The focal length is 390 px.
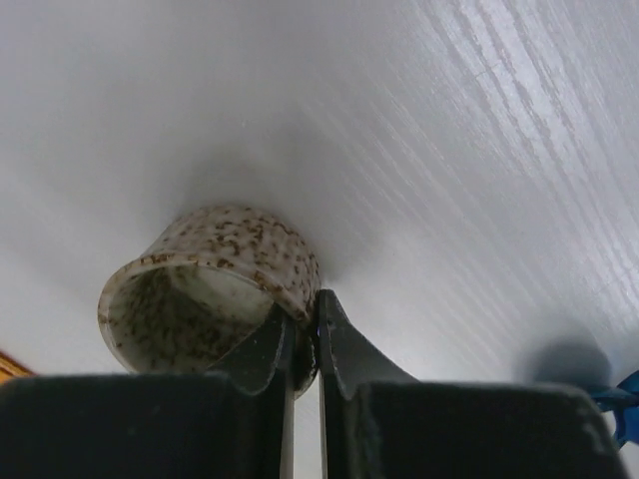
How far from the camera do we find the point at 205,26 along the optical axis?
109 mm

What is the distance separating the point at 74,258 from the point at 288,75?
0.395 feet

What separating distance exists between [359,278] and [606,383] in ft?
0.40

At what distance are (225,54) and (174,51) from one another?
15mm

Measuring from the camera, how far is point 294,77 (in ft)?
0.37

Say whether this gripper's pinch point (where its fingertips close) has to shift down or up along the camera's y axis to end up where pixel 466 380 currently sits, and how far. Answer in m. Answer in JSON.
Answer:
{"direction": "down", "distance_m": 0.043}

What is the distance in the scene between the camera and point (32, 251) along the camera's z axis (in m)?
0.16

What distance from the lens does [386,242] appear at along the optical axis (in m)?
0.14

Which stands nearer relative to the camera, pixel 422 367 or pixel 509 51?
pixel 509 51

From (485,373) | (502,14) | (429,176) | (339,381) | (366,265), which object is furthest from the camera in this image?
(485,373)

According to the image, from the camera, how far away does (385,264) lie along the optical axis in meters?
0.15

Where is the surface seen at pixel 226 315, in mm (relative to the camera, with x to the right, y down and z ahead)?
(-38, 30, 158)

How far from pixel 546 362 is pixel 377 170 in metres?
0.12

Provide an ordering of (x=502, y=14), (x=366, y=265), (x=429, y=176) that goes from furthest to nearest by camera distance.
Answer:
(x=366, y=265), (x=429, y=176), (x=502, y=14)

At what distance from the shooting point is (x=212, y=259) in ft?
0.35

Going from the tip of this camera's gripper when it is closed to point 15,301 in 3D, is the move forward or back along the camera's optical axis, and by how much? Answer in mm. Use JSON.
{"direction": "forward", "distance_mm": 34}

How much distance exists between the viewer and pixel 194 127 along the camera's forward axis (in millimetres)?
126

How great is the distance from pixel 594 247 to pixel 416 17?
0.320 ft

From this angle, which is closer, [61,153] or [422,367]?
[61,153]

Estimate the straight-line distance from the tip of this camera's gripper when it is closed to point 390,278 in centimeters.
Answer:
3.2

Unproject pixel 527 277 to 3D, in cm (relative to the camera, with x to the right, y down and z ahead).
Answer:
(7.7, 1.3, 14.3)

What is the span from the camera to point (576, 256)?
5.37 inches

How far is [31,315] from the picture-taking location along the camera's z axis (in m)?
0.19

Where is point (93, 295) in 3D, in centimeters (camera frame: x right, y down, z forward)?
(-10.2, 2.4, 17.5)

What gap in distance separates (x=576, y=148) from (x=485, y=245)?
0.135 feet

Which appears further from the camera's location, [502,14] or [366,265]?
[366,265]

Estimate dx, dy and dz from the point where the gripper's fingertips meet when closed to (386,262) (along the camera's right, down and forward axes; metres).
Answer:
(0.029, -0.013, -0.002)
